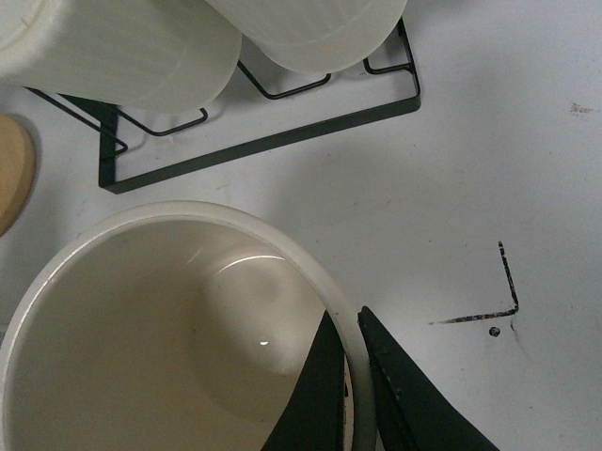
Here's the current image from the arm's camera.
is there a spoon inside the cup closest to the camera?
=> no, it's empty
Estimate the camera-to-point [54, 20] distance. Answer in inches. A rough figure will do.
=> The camera is 4 inches from point [54, 20].
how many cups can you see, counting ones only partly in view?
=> three
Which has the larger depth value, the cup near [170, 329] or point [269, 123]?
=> I'd go with point [269, 123].
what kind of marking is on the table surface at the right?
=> a black l-shaped corner line with a dot
